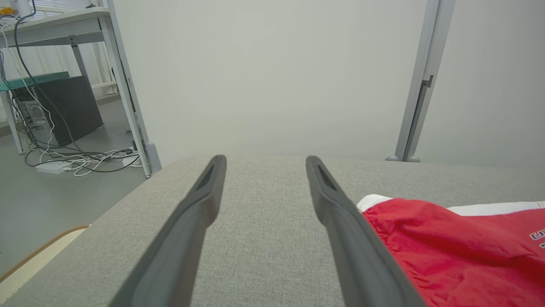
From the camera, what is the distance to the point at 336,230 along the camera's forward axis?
0.071 m

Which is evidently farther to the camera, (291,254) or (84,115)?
(84,115)

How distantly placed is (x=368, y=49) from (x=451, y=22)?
0.215m

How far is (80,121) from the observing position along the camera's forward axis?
1584 millimetres

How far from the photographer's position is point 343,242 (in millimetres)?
66

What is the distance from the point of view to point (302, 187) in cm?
35.2

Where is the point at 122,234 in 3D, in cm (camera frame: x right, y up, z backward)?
(-20.6, -11.9, -27.8)

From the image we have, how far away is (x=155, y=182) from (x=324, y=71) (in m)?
0.548

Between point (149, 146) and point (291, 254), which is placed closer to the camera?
point (291, 254)

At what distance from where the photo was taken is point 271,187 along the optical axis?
1.173 feet

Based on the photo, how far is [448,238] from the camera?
0.694 feet

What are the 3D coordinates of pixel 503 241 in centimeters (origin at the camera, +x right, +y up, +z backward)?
(22.4, -9.1, -19.1)

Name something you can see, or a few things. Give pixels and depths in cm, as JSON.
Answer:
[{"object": "garment", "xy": [446, 243], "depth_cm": 21.2}]

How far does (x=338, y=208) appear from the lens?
0.245 feet

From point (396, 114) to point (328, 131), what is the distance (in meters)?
0.212

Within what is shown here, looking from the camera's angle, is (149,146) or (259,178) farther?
(149,146)

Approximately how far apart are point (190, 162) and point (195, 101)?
0.363 meters

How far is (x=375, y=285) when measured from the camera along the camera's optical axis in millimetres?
53
